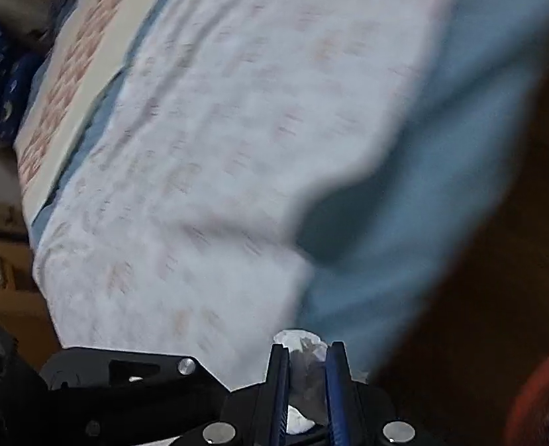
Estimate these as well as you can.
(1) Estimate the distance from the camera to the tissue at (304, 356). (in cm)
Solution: 13.0 cm
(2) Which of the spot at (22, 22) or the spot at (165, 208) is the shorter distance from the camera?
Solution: the spot at (165, 208)
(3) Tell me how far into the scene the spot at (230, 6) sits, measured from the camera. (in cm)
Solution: 46.0 cm
